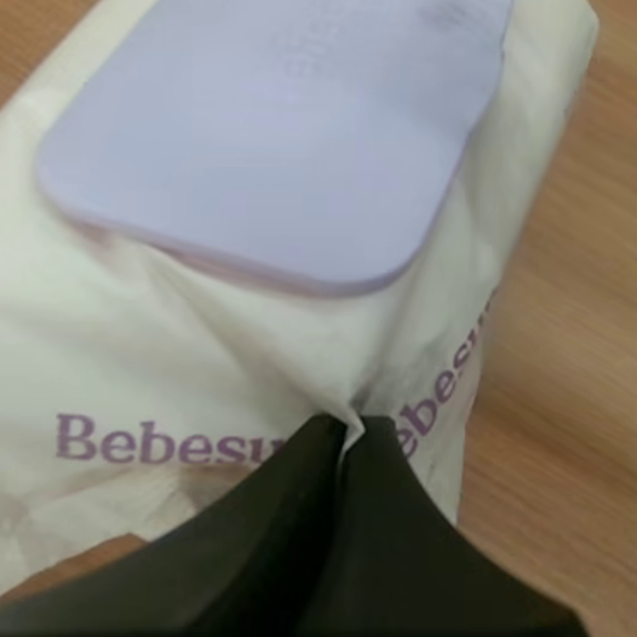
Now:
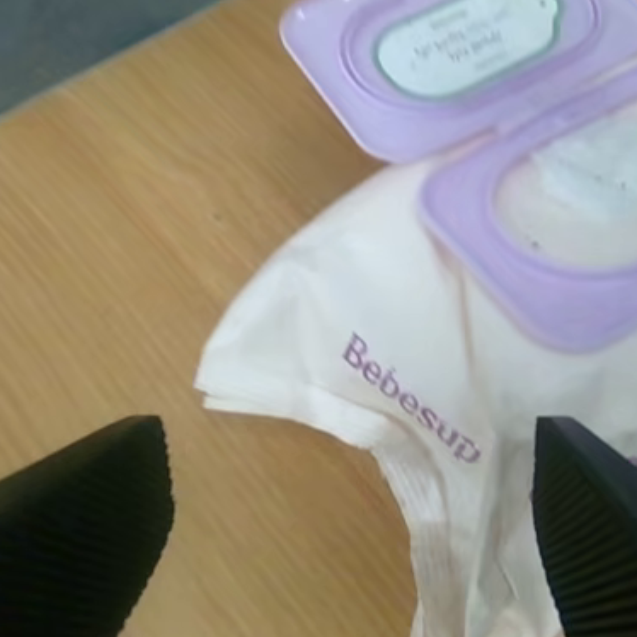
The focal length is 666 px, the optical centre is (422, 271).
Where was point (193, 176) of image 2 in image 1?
out of view
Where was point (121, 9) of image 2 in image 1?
out of view
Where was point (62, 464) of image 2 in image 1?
on the gripper
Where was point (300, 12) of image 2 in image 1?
out of view
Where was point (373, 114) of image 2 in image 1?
out of view
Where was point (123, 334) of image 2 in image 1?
out of view
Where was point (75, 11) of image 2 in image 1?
out of view
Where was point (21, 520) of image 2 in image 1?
on the gripper
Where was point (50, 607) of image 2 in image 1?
on the gripper
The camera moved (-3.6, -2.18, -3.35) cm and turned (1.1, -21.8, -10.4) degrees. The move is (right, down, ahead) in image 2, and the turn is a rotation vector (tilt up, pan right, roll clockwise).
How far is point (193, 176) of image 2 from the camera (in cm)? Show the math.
In image 1: out of view, so can't triangulate
Depth ≈ 26.6 cm
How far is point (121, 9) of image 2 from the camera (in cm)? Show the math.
In image 1: out of view, so can't triangulate
Depth ≈ 29.0 cm
